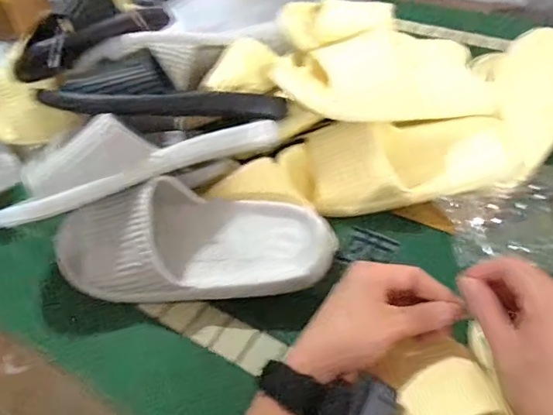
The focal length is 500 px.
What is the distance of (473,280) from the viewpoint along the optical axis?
13.99 inches

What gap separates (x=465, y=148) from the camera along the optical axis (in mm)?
563

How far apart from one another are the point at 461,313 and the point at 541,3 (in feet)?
6.63

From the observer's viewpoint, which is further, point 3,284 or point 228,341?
point 3,284

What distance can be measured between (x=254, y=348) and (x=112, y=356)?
5.12 inches

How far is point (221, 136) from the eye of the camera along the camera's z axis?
486mm

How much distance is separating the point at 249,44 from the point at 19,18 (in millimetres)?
583

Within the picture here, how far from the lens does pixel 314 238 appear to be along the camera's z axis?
46.9 cm

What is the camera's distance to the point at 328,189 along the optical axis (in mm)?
556

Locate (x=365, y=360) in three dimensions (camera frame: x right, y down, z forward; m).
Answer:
(0.064, 0.109, 0.356)

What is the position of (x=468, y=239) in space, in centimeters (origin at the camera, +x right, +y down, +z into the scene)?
(20.0, 3.4, 51.9)

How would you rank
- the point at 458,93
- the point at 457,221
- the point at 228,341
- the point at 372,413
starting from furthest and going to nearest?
the point at 458,93, the point at 457,221, the point at 228,341, the point at 372,413

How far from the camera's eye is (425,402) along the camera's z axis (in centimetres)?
35.4

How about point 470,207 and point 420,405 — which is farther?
point 470,207

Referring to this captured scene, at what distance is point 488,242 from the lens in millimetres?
515

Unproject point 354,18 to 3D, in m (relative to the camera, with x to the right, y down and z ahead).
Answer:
(0.097, -0.235, 0.620)

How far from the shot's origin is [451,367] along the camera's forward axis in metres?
0.38

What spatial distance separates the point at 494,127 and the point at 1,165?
617 mm

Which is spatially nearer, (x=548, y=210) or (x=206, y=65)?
(x=548, y=210)

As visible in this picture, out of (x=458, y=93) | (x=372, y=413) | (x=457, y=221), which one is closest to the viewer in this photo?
(x=372, y=413)

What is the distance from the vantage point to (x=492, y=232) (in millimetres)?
522

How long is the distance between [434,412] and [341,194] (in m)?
0.26

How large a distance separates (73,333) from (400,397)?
1.011 ft
